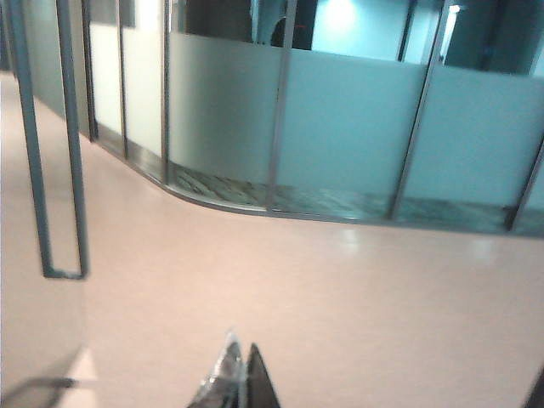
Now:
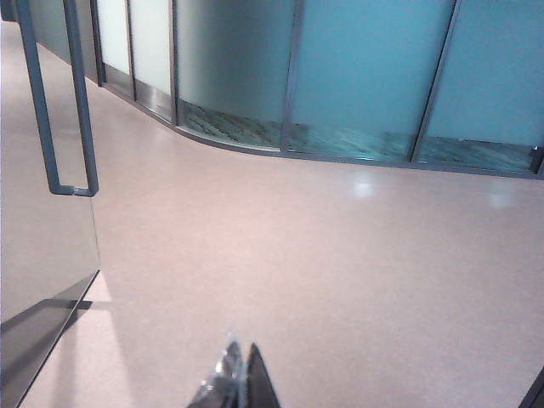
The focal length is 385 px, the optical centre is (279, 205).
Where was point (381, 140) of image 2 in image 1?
[362, 197]
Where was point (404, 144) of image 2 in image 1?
[384, 200]
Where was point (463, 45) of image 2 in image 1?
[435, 114]
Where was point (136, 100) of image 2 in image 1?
[127, 158]
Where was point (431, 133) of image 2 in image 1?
[409, 191]
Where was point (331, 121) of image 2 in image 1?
[314, 181]
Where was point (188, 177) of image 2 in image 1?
[176, 239]
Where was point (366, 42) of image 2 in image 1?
[345, 111]
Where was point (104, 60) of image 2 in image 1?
[96, 118]
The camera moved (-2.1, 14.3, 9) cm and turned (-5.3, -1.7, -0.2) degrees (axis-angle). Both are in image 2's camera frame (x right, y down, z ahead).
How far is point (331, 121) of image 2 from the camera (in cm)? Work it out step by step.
In image 1: (314, 181)
Lens distortion: small
Without the rotation = (314, 181) rotated by (5.3, 1.7, 0.2) degrees = (326, 145)
Parallax in y = 145 - 121 = 24 px
Pixels from centre = 145 - 205 = -60 px
Depth = (focal length · move down - pixels from centre · move ahead) / parallax = (385 · 14.3 - (-60) · 9) / 24 = (5505.5 - (-540)) / 24 = 6045.5 / 24 = 251.9 cm
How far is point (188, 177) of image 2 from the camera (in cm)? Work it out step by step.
In image 1: (176, 239)
Lens distortion: small
Without the rotation = (176, 239) rotated by (5.3, 1.7, 0.2) degrees = (188, 203)
Parallax in y = 203 - 177 = 26 px
Pixels from centre = 203 - 205 = -2 px
Depth = (focal length · move down - pixels from centre · move ahead) / parallax = (385 · 14.3 - (-2) · 9) / 26 = (5505.5 - (-18)) / 26 = 5523.5 / 26 = 212.4 cm
